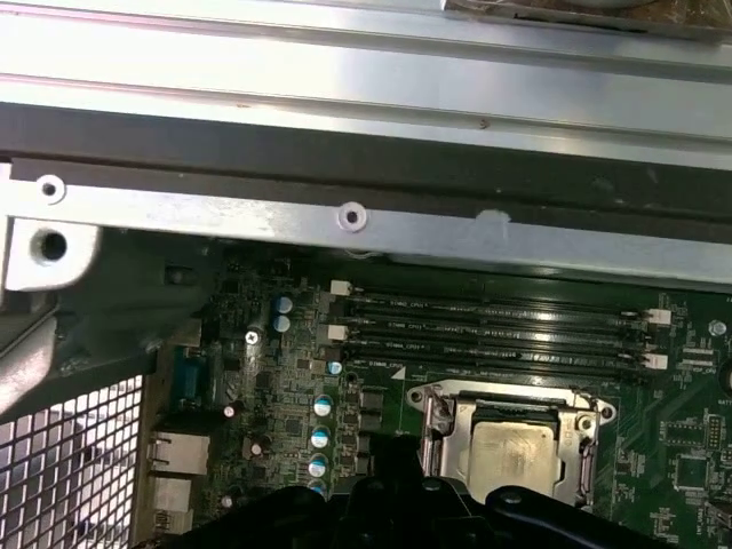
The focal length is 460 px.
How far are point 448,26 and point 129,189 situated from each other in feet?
0.77

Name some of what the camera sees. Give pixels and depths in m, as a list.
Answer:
- motherboard [287,379]: 0.221 m

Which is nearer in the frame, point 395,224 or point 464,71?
point 395,224

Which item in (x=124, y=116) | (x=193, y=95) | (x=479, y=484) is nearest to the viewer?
(x=124, y=116)

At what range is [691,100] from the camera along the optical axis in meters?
0.25

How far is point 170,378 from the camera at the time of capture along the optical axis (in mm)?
206

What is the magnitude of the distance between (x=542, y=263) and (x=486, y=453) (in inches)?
6.51

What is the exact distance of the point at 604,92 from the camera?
0.25 metres

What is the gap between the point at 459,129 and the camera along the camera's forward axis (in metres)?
0.26

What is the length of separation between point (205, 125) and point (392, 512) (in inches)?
3.49

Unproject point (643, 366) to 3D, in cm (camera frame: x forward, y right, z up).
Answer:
(20.8, 13.0, -4.0)

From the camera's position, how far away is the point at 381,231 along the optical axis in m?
0.07

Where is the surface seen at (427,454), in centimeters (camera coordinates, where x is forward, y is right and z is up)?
(21.5, 3.0, -8.3)

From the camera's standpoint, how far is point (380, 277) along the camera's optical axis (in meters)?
0.22

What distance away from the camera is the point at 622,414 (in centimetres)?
22.1

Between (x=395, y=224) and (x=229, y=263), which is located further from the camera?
(x=229, y=263)

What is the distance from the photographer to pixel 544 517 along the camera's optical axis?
0.10 metres

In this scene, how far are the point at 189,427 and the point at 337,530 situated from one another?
12.9 centimetres
